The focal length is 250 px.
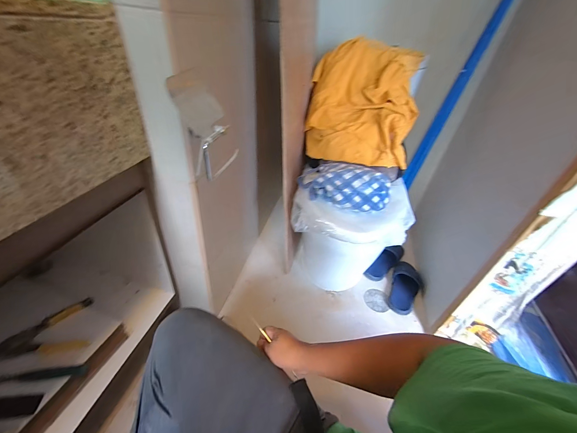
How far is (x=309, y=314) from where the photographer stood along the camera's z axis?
97.9 cm

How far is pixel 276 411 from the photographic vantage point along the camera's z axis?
1.375 feet

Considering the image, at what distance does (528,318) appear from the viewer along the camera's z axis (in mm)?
1026

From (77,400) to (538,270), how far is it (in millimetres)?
1176

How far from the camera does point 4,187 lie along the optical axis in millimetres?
314

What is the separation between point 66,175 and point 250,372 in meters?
0.445

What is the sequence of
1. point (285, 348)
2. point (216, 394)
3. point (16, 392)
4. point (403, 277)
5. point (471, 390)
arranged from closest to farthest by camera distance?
1. point (471, 390)
2. point (216, 394)
3. point (285, 348)
4. point (16, 392)
5. point (403, 277)

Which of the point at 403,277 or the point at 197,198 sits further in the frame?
the point at 403,277

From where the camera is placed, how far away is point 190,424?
0.400 m

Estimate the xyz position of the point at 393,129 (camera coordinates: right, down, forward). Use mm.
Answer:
(339, -283, 812)

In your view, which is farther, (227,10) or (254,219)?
(254,219)

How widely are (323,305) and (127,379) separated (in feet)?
2.197

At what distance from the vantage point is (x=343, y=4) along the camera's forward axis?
108.8cm

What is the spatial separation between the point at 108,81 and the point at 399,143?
2.572 feet

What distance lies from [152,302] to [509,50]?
1537mm

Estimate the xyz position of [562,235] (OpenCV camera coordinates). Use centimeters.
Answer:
(64.7, 4.5, 59.0)

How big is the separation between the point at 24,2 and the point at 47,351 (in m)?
0.729

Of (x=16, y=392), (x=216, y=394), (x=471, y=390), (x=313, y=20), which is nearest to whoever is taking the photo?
(x=471, y=390)

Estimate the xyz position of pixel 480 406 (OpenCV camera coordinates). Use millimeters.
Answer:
(125, 123, 163)

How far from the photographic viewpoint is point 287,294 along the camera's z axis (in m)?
1.042

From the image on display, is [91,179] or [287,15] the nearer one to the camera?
[91,179]

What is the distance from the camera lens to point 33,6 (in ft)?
0.983

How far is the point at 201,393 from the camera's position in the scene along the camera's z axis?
42.3 centimetres
